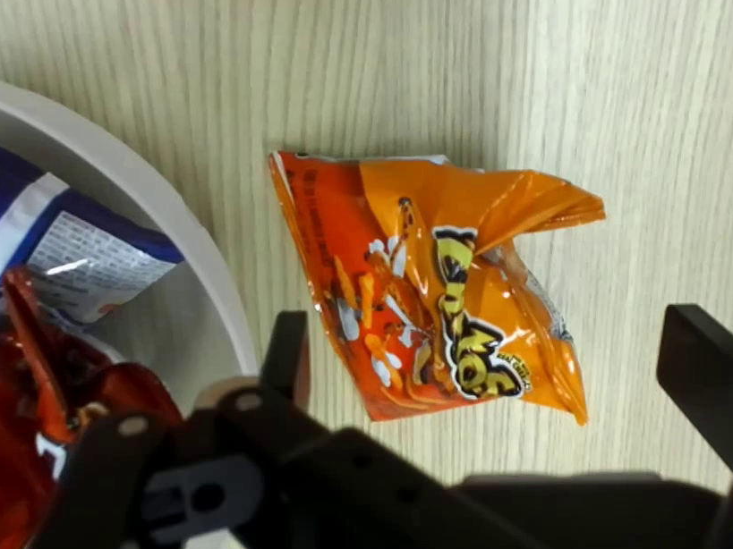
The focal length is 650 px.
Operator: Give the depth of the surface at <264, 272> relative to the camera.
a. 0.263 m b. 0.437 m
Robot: a
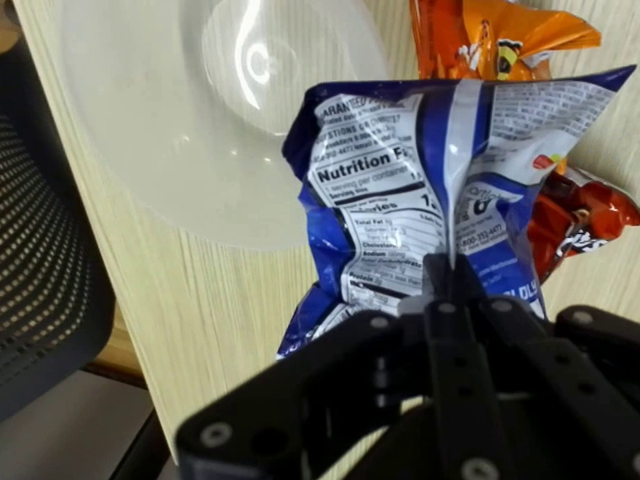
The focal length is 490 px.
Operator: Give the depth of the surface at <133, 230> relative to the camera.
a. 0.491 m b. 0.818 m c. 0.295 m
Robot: a
